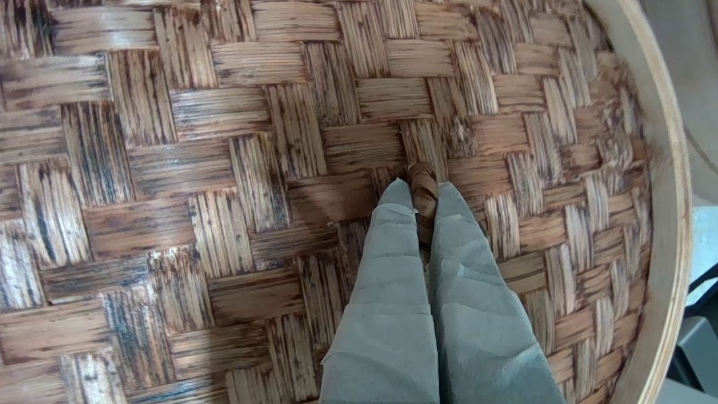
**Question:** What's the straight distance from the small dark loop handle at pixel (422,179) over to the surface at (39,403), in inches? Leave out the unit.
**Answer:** 4.6

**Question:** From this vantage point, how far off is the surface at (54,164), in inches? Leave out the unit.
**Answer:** 4.4

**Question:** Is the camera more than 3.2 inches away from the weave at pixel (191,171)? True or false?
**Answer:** True.

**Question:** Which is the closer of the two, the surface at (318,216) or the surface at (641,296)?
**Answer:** surface at (318,216)

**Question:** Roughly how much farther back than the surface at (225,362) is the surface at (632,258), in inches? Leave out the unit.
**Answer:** 2.2

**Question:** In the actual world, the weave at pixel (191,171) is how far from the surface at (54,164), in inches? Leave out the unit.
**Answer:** 1.2

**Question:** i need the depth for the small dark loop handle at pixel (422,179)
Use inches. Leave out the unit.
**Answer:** 5.1

